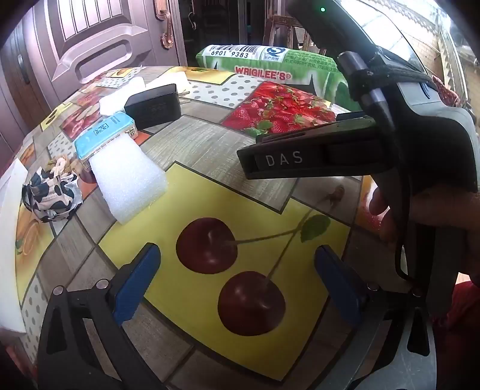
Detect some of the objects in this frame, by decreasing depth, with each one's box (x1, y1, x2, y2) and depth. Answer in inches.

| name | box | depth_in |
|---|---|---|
| black box | [124, 84, 181, 130] | 7.1 |
| blue rectangular box | [74, 112, 138, 171] | 5.9 |
| white foam block | [89, 134, 167, 224] | 4.9 |

